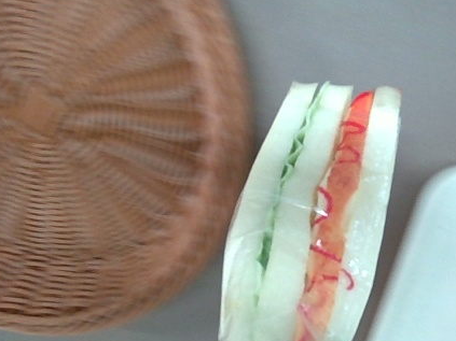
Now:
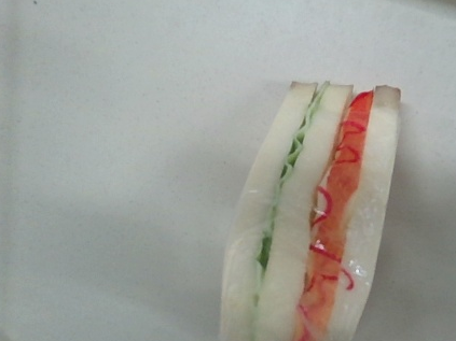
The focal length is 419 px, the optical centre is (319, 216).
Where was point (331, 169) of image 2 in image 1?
moved
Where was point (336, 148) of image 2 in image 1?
moved
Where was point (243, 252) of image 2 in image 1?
moved
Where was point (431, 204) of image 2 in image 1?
out of view
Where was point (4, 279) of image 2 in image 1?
out of view
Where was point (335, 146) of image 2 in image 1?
moved
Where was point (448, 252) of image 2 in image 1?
out of view
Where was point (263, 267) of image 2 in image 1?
moved
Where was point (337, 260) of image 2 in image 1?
moved
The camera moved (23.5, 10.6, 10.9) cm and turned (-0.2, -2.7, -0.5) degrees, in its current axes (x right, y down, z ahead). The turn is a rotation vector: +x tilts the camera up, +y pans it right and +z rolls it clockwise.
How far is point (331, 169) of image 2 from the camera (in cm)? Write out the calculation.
In image 1: it moved, so can't triangulate
Estimated depth ≈ 13.9 cm
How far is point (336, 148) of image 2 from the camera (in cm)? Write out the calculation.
In image 1: it moved, so can't triangulate
Estimated depth ≈ 14.7 cm
